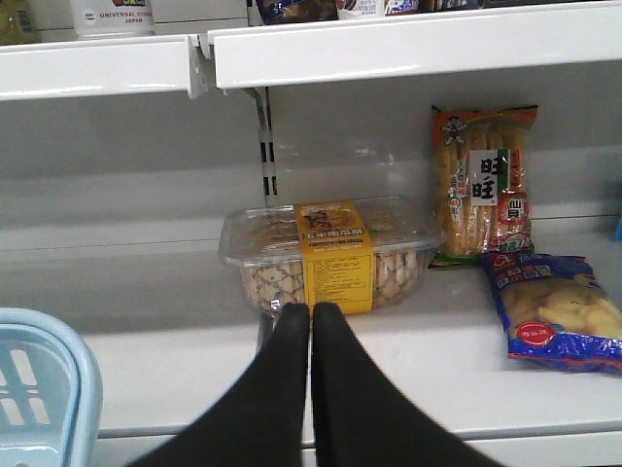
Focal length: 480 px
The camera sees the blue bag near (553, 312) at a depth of 440 mm.
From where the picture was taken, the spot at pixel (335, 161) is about 663 mm away.
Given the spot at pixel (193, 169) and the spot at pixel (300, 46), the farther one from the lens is the spot at pixel (193, 169).
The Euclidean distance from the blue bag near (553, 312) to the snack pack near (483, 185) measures 212 mm.
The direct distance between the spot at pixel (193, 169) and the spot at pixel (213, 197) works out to 48 mm.
